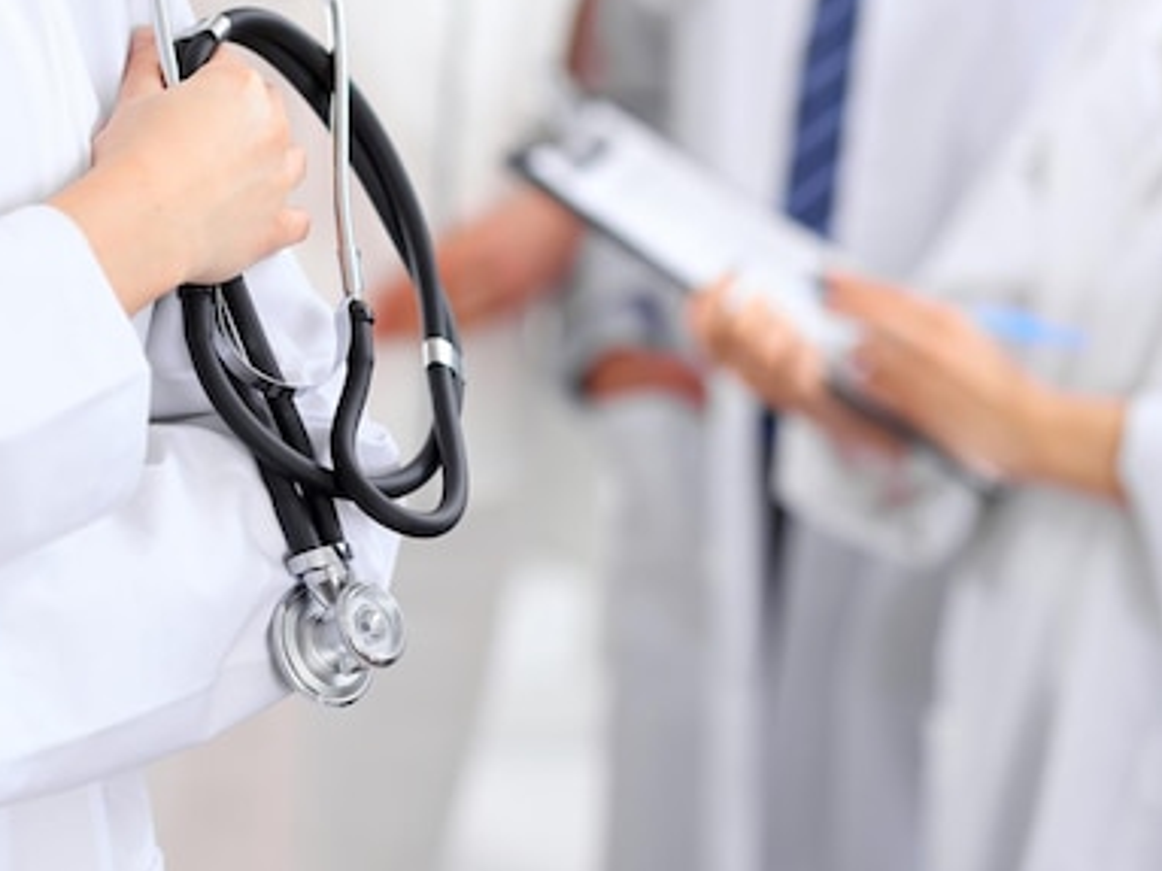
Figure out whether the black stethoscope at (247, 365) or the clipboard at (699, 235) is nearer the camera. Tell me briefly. Should be the black stethoscope.
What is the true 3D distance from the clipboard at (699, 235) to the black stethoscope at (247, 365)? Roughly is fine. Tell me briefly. Roughly 2 ft in a straight line.
